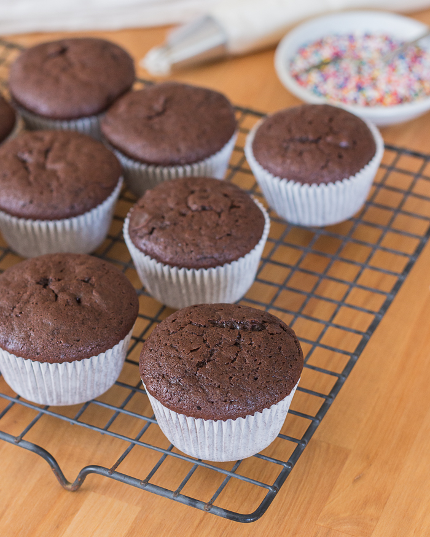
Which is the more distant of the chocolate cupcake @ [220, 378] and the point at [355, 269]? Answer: Of the chocolate cupcake @ [220, 378] and the point at [355, 269], the one sitting further away is the point at [355, 269].
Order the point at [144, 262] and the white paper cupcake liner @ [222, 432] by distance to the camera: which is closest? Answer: Between the point at [144, 262] and the white paper cupcake liner @ [222, 432], the one more in the foreground is the white paper cupcake liner @ [222, 432].
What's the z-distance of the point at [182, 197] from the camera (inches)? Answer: The distance between the lens and the point at [182, 197] is 19 in.
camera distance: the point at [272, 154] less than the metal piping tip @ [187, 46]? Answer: Yes.
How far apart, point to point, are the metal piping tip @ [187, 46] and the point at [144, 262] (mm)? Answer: The actual distance between the metal piping tip @ [187, 46] and the point at [144, 262] is close to 234 mm.
